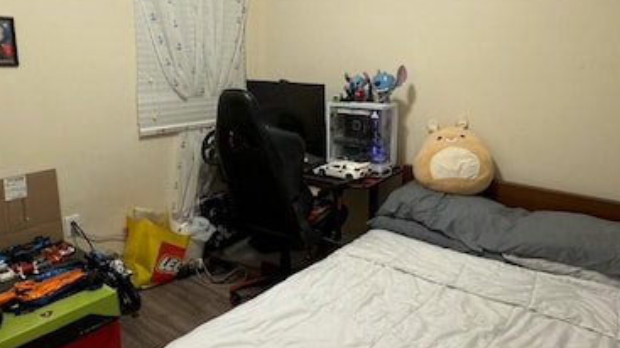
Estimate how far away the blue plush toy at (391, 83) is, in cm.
265.6
